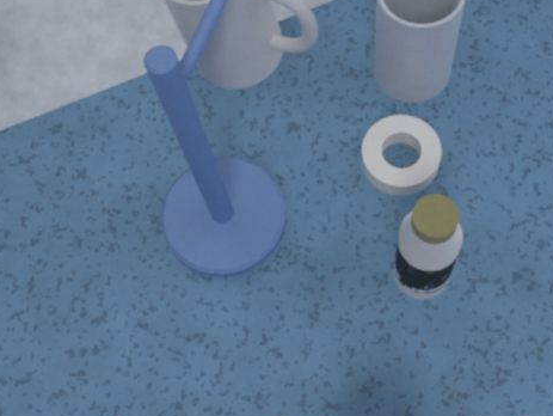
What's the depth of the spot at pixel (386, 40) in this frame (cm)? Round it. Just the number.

64

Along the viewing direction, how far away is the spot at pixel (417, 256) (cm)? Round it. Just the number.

56

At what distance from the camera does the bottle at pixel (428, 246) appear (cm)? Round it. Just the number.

55

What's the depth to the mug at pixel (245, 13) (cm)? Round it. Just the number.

53

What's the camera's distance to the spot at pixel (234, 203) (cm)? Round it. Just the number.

67

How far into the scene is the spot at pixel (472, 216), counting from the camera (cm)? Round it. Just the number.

66

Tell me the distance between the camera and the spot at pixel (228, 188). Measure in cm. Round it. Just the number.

68

